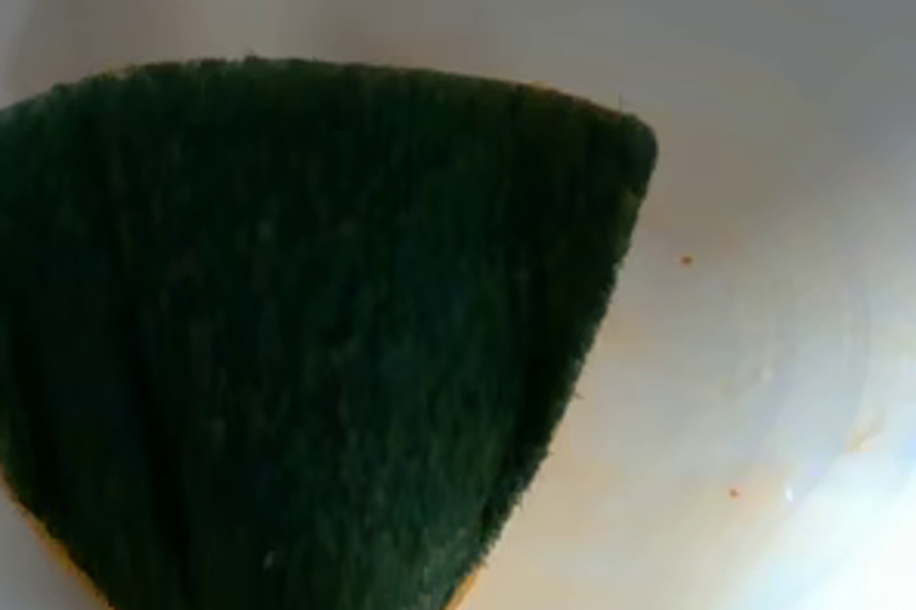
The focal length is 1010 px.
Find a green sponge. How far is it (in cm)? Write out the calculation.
Location: (261, 373)
Endpoints: (65, 551), (643, 124)
Apparent size = √((643 − 65)² + (551 − 124)²) = 719 px
Physical size ≈ 4.8 cm
Distance from the camera = focal length × physical size / apparent size = 1010 × 4.8 / 719 = 6.7 cm
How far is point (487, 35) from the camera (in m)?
0.100
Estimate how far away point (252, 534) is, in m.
0.065
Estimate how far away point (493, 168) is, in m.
0.066
